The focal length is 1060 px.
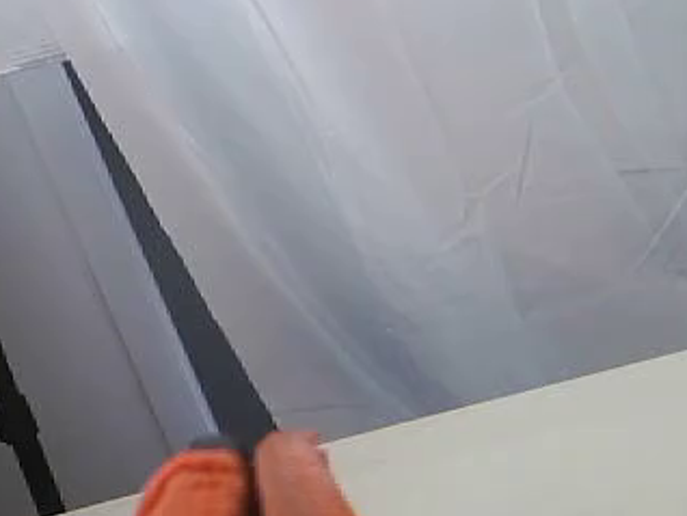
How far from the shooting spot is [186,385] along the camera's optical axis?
1.101 m

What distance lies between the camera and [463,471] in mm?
653

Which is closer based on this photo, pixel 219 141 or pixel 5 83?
pixel 219 141

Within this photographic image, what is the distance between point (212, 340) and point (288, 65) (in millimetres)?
346

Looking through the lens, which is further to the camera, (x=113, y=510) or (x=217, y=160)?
(x=217, y=160)

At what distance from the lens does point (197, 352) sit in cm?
107.6

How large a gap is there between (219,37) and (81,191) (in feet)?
0.960

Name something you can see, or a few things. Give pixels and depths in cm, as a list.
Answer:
- curtain (530,83): 81.2 cm

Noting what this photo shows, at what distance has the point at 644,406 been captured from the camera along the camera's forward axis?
25.86 inches

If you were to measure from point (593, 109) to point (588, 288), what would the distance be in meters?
0.142

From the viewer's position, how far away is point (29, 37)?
0.844 meters

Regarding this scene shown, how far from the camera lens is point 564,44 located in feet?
2.620

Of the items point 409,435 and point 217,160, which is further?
point 217,160

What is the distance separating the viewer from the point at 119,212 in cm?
104.2

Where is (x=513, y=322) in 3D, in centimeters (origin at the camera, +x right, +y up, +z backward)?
(13.5, -5.2, -87.6)

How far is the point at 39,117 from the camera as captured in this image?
101.5cm

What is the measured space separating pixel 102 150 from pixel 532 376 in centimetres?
44.7

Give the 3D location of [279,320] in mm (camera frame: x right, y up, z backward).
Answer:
(-55, -54, -913)
